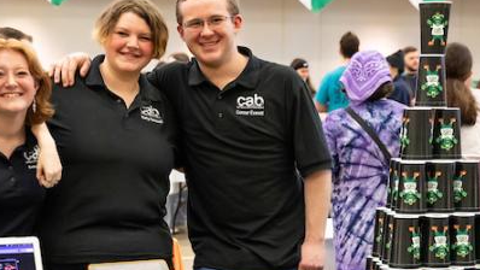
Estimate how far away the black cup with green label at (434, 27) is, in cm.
316.8
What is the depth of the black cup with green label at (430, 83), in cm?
317.4
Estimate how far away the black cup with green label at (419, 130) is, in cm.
314.3
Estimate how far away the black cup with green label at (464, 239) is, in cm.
314.5
